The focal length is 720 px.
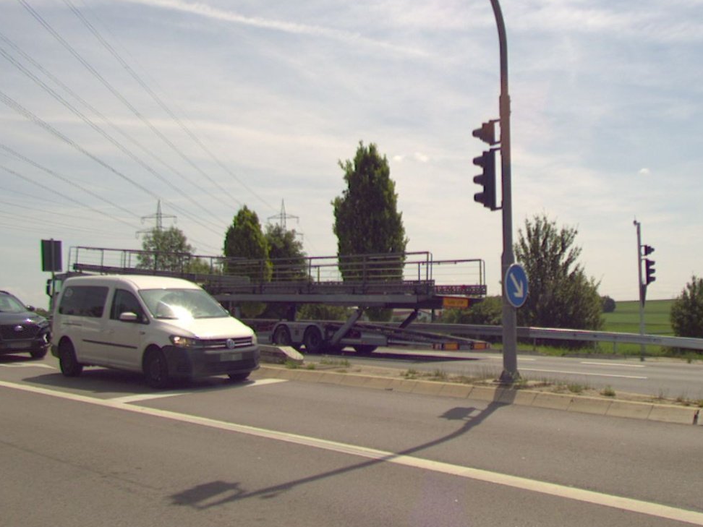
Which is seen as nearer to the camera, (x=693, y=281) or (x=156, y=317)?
(x=156, y=317)

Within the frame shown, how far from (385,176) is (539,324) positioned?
435 inches

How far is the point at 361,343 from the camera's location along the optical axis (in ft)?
64.8

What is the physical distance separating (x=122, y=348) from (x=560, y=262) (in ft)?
73.0

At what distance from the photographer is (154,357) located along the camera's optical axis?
457 inches

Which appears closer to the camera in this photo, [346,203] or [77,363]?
[77,363]

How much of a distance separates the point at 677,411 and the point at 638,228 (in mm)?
17595

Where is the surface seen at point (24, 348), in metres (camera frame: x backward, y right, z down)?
(-17.15, -7.53, 1.92)

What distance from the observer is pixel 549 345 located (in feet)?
95.9

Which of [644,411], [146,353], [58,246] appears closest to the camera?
[644,411]

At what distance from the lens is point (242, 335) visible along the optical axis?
38.9 ft

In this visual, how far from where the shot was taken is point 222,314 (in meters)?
12.8

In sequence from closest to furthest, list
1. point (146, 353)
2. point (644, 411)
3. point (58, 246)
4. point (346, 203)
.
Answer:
point (644, 411) < point (146, 353) < point (58, 246) < point (346, 203)

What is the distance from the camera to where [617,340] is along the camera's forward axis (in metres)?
23.4

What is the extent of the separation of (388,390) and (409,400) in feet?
3.47

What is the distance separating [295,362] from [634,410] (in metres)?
6.48

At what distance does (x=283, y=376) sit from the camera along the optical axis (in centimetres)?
1245

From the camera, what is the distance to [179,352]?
11.2 metres

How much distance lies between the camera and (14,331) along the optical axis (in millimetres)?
17081

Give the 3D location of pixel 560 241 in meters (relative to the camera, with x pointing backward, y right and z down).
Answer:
(-30.31, 8.92, -0.93)

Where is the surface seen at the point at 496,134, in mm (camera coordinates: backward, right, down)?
(-10259, 2082, -1800)

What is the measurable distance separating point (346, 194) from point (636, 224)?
15247 millimetres
